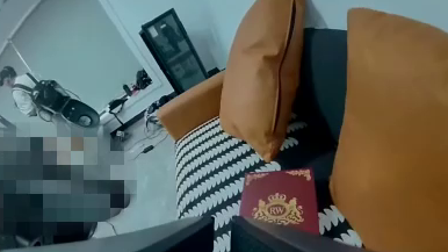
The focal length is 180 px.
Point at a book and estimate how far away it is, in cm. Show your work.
Pixel: (281, 198)
Edge pixels: (241, 201), (316, 201)
Size in pixels = 316 − 241 = 75 px
True size ≈ 16.5 cm
Depth = focal length × true size / size in pixels = 180 × 16.5 / 75 = 39.6 cm
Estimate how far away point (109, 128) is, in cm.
246.2
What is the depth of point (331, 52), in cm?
37.3
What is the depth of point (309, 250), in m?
0.066
